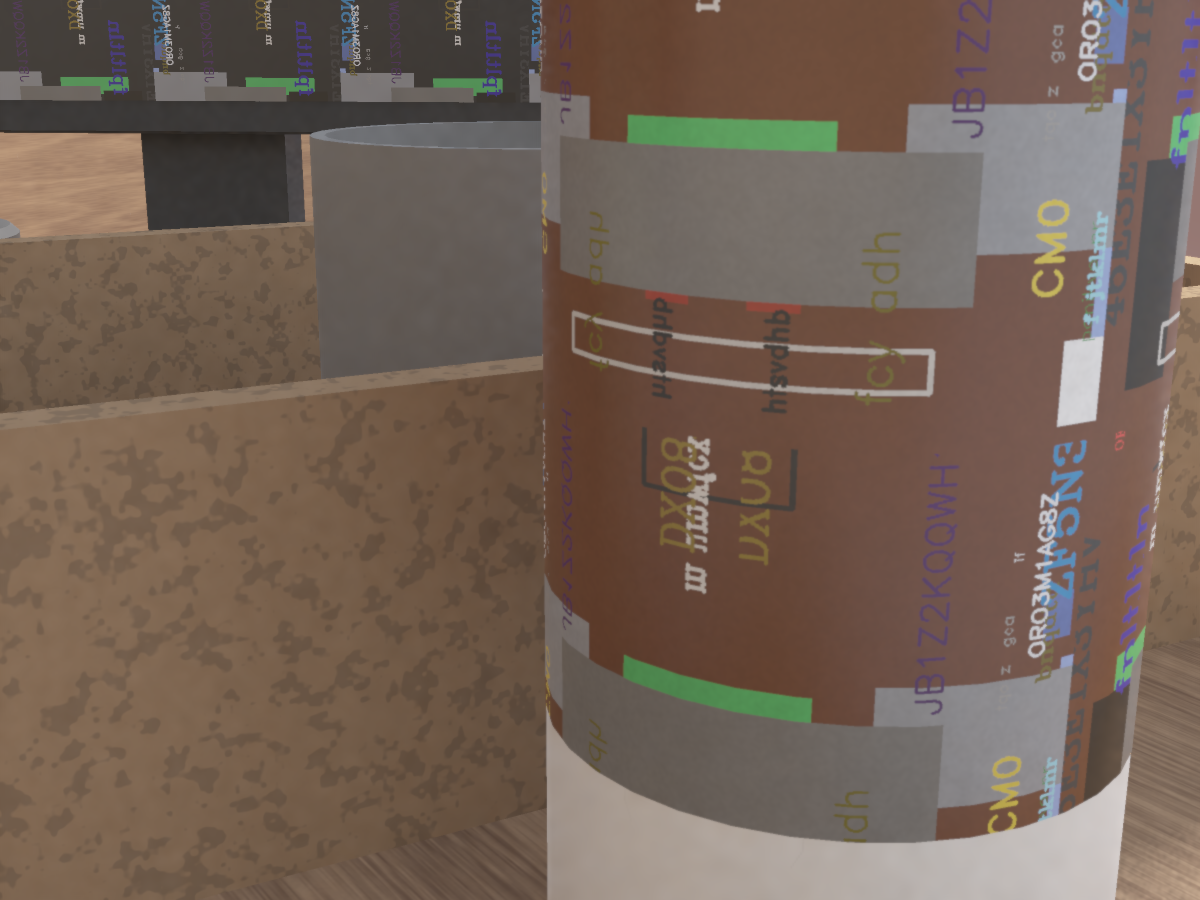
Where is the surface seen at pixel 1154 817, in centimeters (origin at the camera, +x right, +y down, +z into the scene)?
(9.2, 6.1, 24.6)

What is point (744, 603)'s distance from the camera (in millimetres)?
157

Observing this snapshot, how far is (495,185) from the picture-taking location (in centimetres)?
26.7

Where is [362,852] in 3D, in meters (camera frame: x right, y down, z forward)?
(-0.037, 0.063, 0.234)

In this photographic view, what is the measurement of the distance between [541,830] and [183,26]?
0.40 metres

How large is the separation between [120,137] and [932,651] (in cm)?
350.3

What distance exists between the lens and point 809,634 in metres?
0.16

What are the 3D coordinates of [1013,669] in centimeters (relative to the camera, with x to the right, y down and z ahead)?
(4.4, 2.3, 15.9)

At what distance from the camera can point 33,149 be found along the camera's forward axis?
10.451ft

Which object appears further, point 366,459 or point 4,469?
point 366,459

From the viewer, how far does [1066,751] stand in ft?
0.54

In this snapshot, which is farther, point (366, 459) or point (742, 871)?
point (366, 459)

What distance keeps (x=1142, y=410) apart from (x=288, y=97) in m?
0.44

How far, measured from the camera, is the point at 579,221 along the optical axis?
0.535 ft

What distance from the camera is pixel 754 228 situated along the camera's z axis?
14.7 centimetres

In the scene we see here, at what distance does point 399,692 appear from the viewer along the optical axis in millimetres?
230

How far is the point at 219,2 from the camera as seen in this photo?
53.8 centimetres

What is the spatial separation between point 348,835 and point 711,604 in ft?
0.32

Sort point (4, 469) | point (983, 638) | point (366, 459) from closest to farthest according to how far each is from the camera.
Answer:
point (983, 638) → point (4, 469) → point (366, 459)

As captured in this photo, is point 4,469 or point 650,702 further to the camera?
point 4,469

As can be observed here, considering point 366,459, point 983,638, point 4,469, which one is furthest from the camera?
point 366,459

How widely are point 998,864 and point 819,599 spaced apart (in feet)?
0.13

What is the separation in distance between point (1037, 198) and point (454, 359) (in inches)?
5.91
